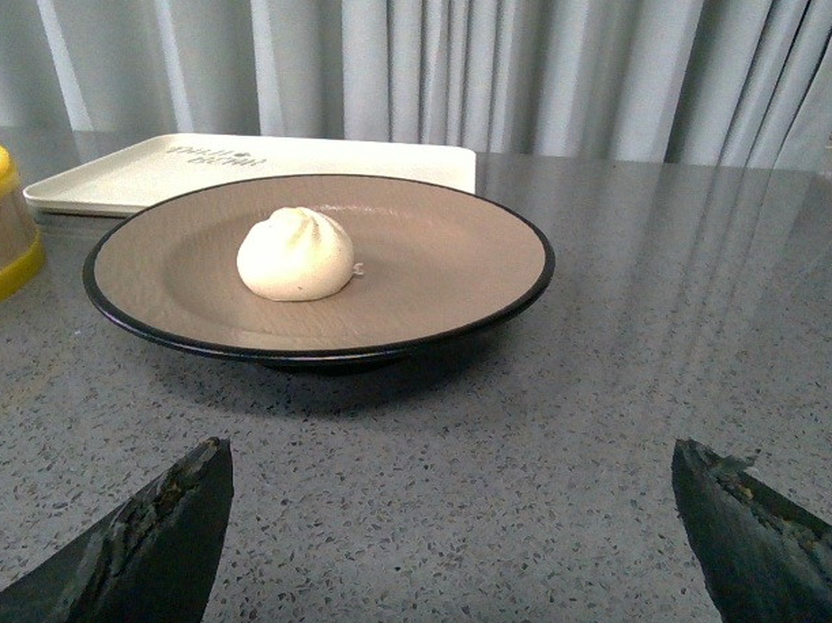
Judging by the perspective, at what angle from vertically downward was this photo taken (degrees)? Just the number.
62

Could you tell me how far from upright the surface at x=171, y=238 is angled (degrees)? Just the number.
60

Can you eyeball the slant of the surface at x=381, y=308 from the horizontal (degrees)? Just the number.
2

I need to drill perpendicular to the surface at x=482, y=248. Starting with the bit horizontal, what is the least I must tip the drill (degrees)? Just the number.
60

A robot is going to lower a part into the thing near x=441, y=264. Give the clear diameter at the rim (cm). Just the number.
20.1

